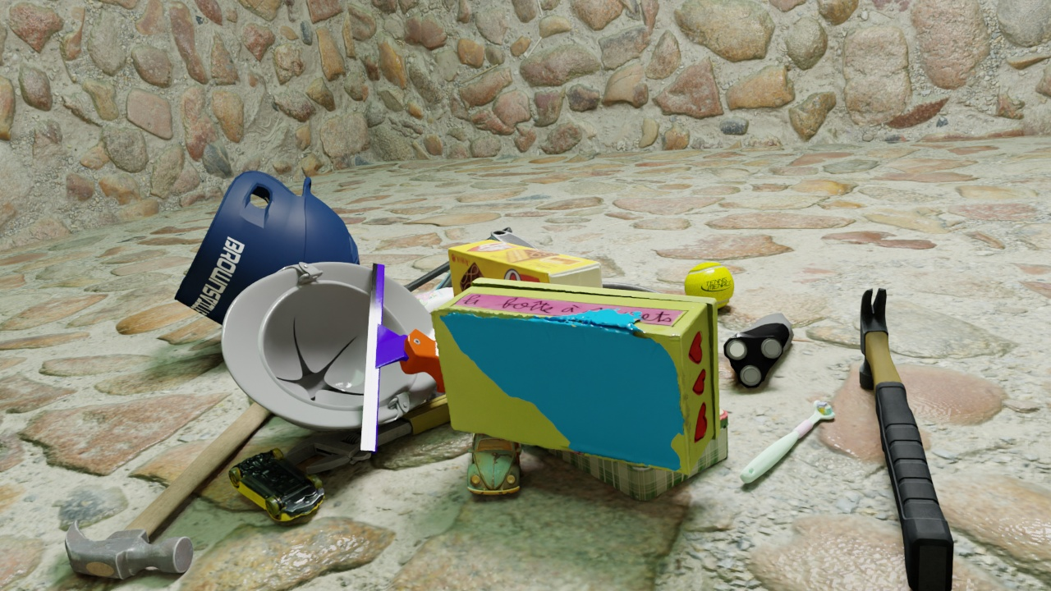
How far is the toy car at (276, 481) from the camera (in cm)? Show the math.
Edges: (246, 458), (312, 513)
True span parallel to the image plane ≈ 7.6 cm
Apparent span = √((312 - 246)² + (513 - 458)²) = 86 px
Focal length ≈ 750 px
Depth = focal length × true span / apparent span = 750 × 7.6 / 86 = 66.3 cm
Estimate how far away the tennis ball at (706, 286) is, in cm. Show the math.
Edges: (687, 273), (733, 292)
True span parallel to the image plane ≈ 6.7 cm
Apparent span = √((733 - 687)² + (292 - 273)²) = 50 px
Depth = focal length × true span / apparent span = 750 × 6.7 / 50 = 100.5 cm
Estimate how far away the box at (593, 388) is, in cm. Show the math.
Edges: (440, 364), (719, 390)
True span parallel to the image plane ≈ 22.6 cm
Apparent span = √((719 - 440)² + (390 - 364)²) = 280 px
Depth = focal length × true span / apparent span = 750 × 22.6 / 280 = 60.5 cm
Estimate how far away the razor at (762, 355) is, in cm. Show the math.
Edges: (730, 366), (792, 328)
True span parallel to the image plane ≈ 7.9 cm
Apparent span = √((792 - 730)² + (366 - 328)²) = 73 px
Depth = focal length × true span / apparent span = 750 × 7.9 / 73 = 81.2 cm
